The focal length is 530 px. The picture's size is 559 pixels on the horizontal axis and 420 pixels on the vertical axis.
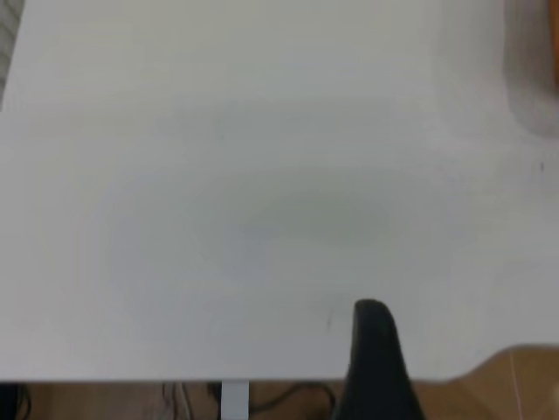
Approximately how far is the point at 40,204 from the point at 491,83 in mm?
419

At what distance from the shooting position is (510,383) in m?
1.073

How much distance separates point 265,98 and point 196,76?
2.77 inches

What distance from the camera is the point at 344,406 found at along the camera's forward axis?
0.086 m

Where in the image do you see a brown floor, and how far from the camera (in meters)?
[524,385], 1.071 meters

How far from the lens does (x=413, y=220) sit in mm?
452

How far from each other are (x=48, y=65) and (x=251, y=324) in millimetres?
325

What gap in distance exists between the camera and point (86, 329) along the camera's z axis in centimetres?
43.3

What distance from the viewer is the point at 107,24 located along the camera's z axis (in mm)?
539

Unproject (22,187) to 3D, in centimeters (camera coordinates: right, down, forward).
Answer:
(-23.5, -2.6, 48.3)

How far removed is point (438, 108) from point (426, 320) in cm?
19.3

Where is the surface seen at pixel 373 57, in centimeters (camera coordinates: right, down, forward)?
(8.3, -15.1, 51.0)

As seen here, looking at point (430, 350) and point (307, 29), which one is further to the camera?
point (307, 29)

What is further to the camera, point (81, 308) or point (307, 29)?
point (307, 29)

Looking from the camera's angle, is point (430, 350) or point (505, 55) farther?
point (505, 55)

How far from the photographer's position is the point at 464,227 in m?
0.447

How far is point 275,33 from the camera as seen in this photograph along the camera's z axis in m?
0.525

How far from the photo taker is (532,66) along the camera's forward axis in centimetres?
49.7
